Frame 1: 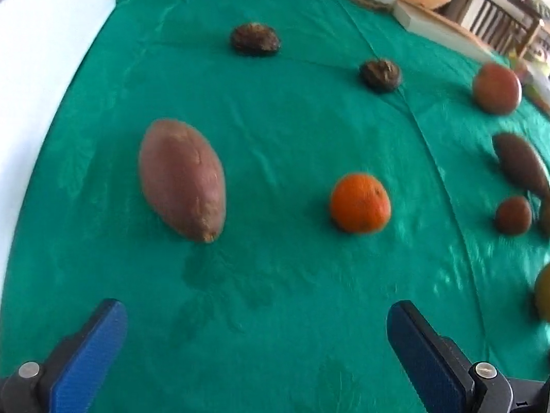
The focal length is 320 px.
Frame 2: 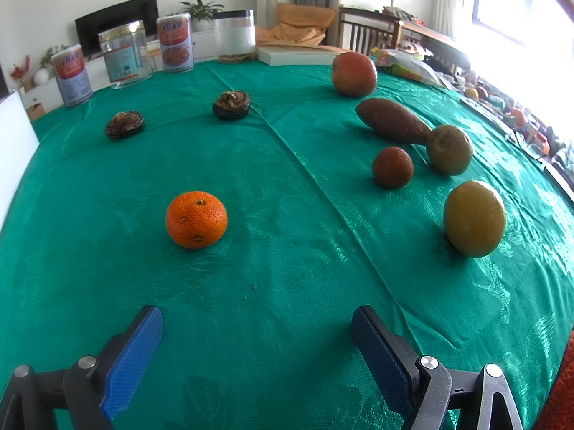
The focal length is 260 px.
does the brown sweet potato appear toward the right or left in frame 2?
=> Right.
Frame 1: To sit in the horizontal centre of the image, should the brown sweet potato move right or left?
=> Right.
